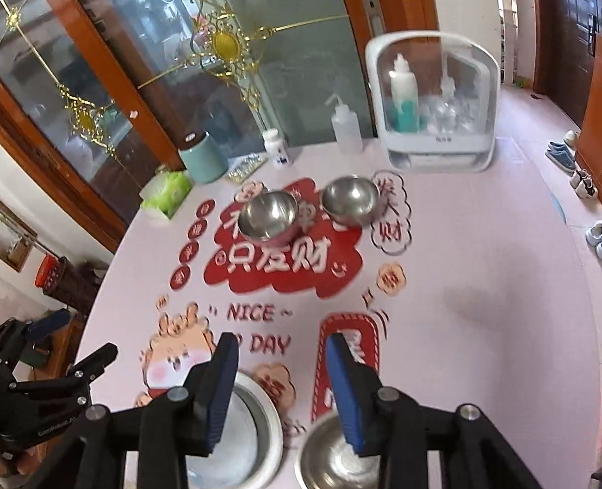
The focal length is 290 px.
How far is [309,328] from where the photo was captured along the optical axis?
44.8 centimetres

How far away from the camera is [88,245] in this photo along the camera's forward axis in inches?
55.09

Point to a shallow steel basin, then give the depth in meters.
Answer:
[322, 466], 0.308 meters

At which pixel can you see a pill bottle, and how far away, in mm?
[278, 145], 654 mm

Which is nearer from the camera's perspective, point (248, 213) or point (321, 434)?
point (321, 434)

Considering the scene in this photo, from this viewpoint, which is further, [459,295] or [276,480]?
[459,295]

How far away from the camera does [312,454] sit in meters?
0.313

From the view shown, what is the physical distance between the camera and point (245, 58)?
1.896ft

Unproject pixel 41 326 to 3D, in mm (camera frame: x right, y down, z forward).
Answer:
(-249, 74, 177)

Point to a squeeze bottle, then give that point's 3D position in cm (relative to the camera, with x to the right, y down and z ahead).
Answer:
(345, 126), at (10.5, -27.2, 60.6)

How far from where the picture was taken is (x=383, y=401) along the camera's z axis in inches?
2.88

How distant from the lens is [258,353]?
443 millimetres

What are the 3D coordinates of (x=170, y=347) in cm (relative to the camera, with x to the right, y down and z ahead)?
(-25.6, 20.2, 49.0)

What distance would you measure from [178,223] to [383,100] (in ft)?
1.899

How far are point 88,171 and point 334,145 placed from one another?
1.073m

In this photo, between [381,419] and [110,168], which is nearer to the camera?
[381,419]

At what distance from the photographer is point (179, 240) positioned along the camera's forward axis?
26.16 inches

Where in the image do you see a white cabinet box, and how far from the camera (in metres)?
[433,105], 0.470 metres

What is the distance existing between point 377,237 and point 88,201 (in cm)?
137.9

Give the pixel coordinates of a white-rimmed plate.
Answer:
(251, 435)

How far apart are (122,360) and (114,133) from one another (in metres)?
0.795

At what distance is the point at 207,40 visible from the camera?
1.751ft

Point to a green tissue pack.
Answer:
[167,191]
